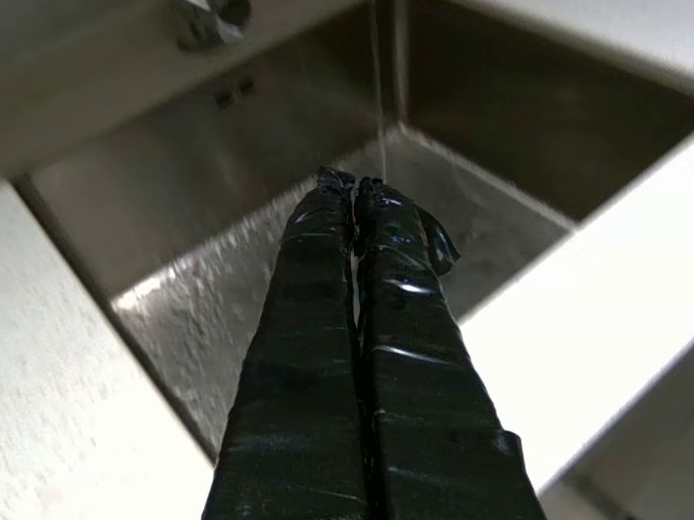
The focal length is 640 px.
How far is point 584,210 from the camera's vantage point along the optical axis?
728mm

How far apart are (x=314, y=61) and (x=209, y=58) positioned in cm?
12.9

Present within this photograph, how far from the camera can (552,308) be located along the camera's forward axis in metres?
0.411

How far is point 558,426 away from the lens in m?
0.360

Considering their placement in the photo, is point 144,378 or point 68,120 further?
point 68,120

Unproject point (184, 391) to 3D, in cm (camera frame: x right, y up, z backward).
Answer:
(-16.2, -13.1, -62.7)

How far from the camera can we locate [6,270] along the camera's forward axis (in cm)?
46.6

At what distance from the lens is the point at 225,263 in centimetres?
74.0

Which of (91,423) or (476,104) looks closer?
(91,423)

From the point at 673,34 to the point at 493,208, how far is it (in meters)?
0.259

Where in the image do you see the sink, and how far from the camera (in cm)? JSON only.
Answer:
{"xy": [541, 114], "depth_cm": 70.4}

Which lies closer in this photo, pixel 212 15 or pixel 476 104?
pixel 212 15

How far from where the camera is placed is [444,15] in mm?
732

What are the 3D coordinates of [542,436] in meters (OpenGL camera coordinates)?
(0.104, -0.096, -0.357)

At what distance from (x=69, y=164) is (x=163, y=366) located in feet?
0.730

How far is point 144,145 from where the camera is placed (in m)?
0.637

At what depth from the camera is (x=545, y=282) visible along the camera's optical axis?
426mm

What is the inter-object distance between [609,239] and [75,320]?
0.367 m
